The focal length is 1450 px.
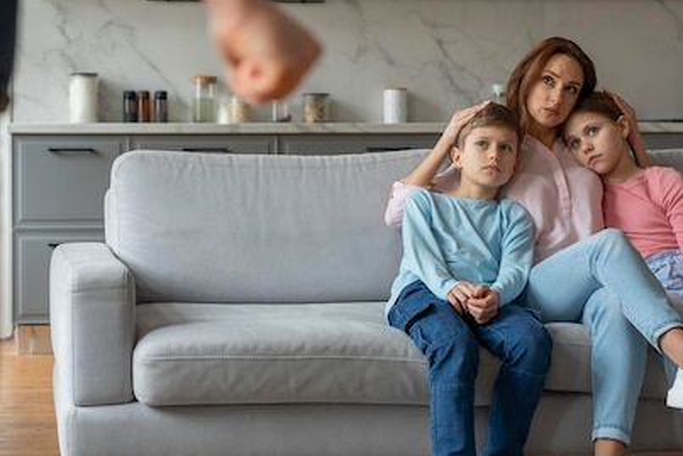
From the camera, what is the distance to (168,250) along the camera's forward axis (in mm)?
3309

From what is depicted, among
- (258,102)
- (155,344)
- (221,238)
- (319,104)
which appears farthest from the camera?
(319,104)

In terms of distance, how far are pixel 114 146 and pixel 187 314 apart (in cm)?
229

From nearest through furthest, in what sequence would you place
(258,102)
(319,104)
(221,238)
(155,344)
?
(258,102) → (155,344) → (221,238) → (319,104)

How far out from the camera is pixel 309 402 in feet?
9.29

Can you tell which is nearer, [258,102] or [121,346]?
[258,102]

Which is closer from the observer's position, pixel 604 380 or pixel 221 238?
pixel 604 380

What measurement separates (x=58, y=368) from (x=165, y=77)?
2.88 metres

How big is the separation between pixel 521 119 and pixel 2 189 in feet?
8.73

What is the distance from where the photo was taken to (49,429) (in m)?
3.88

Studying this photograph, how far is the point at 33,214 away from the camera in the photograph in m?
5.27

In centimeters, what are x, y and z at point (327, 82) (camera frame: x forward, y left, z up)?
(583, 5, 59)

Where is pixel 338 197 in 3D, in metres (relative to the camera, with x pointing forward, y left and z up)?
(3.39, 0.01, 0.07)

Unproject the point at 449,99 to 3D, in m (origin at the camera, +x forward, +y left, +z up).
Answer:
(5.90, -0.44, 0.52)

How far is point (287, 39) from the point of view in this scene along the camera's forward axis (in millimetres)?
864

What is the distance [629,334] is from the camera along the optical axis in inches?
111

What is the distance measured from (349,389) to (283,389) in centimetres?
13

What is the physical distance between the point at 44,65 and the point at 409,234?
9.72 feet

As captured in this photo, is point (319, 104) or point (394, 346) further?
point (319, 104)

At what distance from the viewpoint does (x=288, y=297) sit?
335 centimetres

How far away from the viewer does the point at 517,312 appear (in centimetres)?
291

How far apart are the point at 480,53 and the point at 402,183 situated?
269cm

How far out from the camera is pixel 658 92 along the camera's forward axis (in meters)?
5.98
